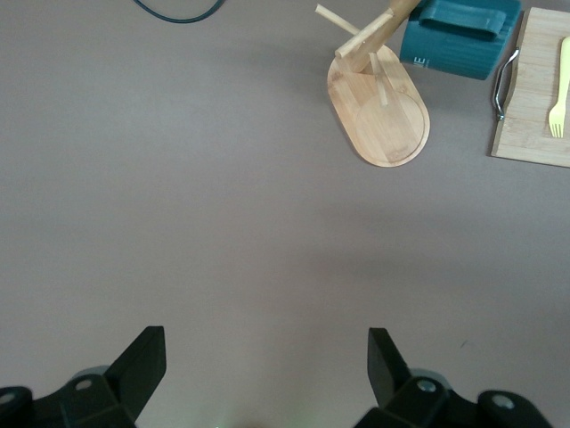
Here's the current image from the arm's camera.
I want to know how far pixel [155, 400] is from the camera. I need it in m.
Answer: 0.685m
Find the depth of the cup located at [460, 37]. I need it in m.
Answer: 0.347m
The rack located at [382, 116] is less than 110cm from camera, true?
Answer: yes
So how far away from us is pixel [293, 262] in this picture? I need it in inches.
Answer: 25.2in
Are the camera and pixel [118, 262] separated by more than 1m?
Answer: no
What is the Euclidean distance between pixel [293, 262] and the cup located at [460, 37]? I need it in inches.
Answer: 16.9in
